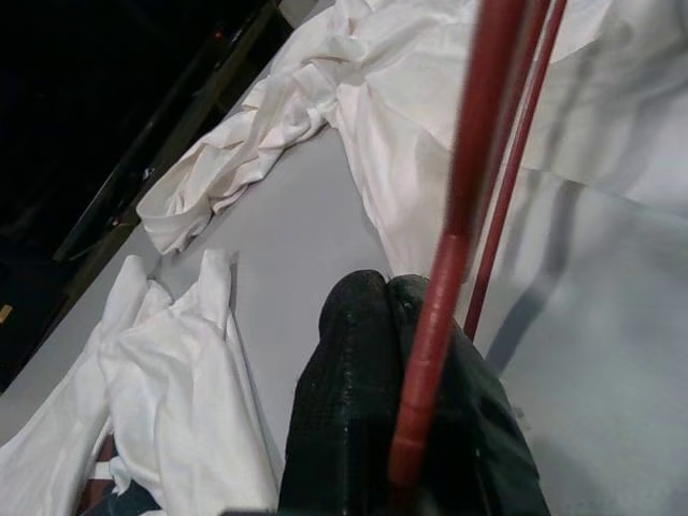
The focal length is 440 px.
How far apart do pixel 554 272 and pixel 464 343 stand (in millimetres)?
99

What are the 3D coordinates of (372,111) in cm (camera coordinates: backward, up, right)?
(-27.0, 9.0, 1.5)

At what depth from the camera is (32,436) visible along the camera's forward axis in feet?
1.558

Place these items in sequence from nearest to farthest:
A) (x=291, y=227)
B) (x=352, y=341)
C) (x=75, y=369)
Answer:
(x=352, y=341)
(x=291, y=227)
(x=75, y=369)

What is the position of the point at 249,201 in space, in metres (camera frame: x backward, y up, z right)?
(-0.417, 0.054, -0.094)

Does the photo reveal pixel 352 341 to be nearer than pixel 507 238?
Yes

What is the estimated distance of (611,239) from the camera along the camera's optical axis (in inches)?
5.46

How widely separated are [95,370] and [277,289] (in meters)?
0.210

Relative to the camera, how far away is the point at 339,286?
3.68 inches

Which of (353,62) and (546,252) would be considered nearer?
(546,252)

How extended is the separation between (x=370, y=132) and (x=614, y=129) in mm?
136

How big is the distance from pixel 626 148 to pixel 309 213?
0.207m

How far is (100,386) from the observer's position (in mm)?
358

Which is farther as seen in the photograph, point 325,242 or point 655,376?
point 325,242

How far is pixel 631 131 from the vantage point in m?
0.151

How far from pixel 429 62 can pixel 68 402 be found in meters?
0.460

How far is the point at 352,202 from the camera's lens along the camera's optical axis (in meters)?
0.279

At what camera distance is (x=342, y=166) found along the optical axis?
0.314 metres

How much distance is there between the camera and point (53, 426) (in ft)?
1.456

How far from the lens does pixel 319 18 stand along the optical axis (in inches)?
21.06

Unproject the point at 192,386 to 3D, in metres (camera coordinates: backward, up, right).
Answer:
(-0.265, -0.078, -0.094)

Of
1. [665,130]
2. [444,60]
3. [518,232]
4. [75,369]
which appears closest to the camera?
[665,130]

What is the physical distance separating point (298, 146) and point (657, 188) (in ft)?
1.026
